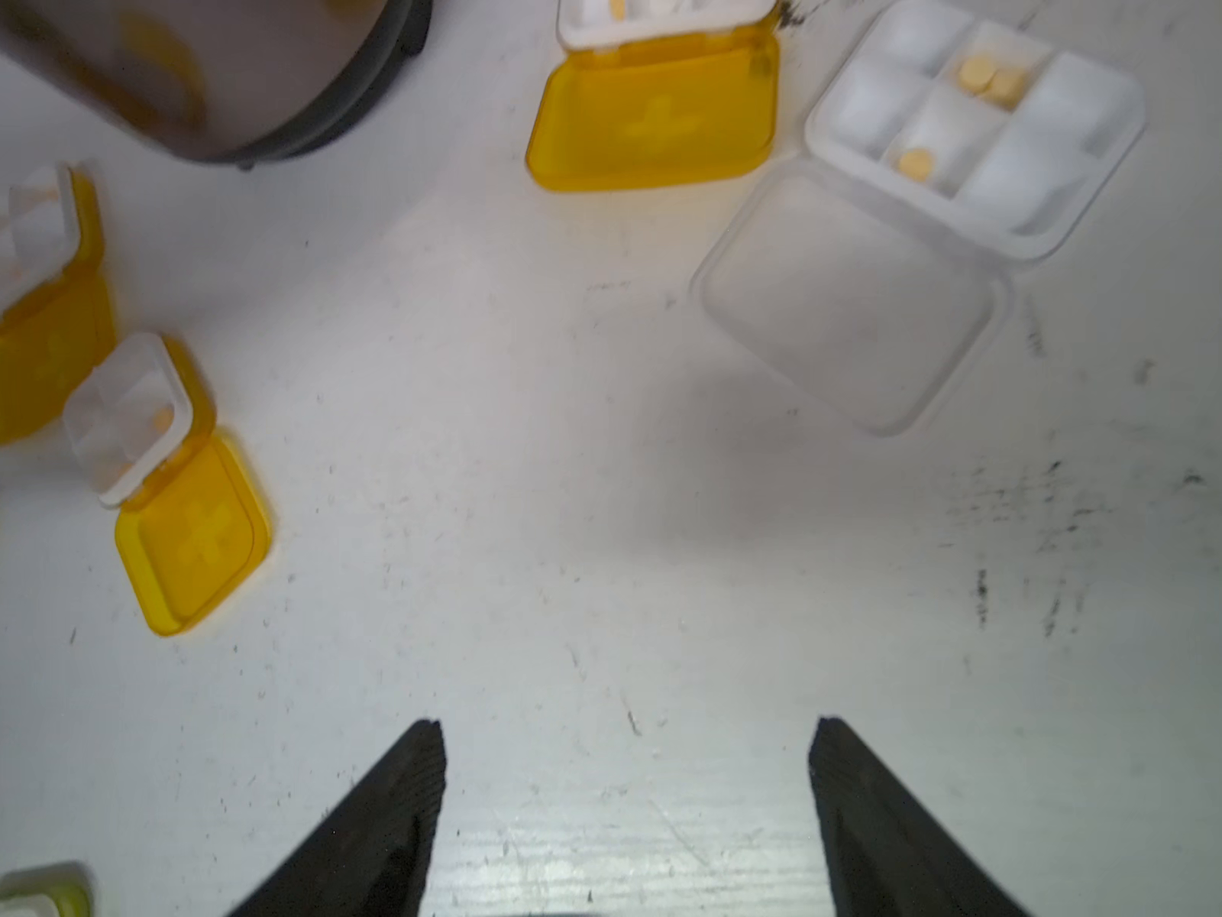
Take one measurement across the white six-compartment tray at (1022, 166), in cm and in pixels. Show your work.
Real size: about 9.8 cm
Edges: (854, 51), (1101, 185)
Apparent size = sqrt((1101 - 854)^2 + (185 - 51)^2) = 281 px
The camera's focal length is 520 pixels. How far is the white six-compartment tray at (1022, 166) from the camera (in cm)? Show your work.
Depth = focal length * real size / apparent size = 520 * 9.8 / 281 = 18.1 cm
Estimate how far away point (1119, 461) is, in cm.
16.6
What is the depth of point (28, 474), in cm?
29.0
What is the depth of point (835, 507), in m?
0.18
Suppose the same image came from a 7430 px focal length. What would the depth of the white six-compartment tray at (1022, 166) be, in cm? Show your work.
Depth = focal length * real size / apparent size = 7430 * 9.8 / 281 = 259.1 cm
